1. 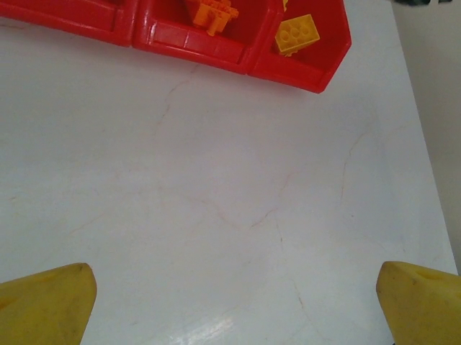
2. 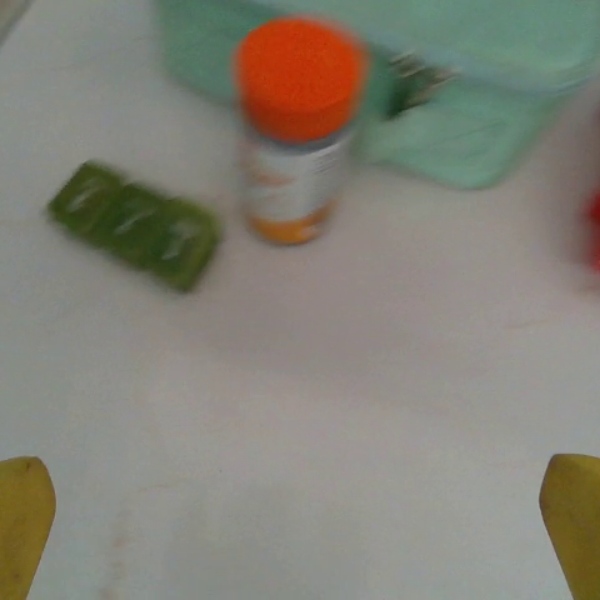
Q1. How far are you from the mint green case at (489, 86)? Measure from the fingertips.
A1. Roughly 22.1 cm.

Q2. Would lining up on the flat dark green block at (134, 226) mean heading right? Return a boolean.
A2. False

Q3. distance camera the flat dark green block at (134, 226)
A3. Roughly 26.1 cm.

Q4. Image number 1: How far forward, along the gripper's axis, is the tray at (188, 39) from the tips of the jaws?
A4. Roughly 20.7 cm.

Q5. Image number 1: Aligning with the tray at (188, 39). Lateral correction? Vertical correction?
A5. Left: 4.1 cm; up: 7.0 cm.

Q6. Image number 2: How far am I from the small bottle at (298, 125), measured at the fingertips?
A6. Roughly 14.5 cm.

